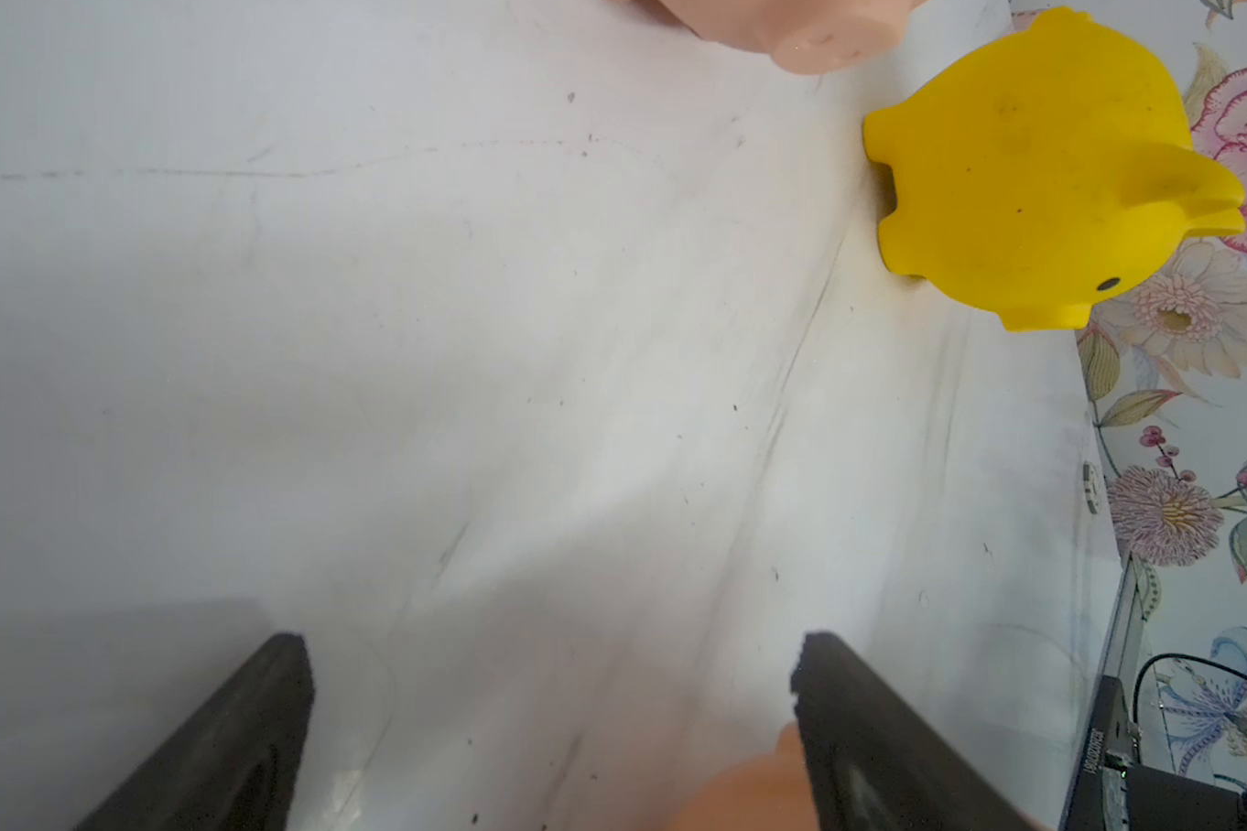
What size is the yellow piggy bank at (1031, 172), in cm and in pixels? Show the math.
Physical span ≈ 10.4 cm
Opposite edges: (962, 58), (1107, 297)
Span in pixels = √((1107 − 962)² + (297 − 58)²) = 280 px
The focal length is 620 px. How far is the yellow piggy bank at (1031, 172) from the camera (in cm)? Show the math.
Distance from the camera = focal length × physical span / span in pixels = 620 × 10.4 / 280 = 23.0 cm
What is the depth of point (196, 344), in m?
0.093
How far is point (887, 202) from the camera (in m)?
0.292
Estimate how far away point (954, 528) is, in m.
0.295
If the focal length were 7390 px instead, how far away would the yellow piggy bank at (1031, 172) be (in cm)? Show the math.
Distance from the camera = focal length × physical span / span in pixels = 7390 × 10.4 / 280 = 274.5 cm
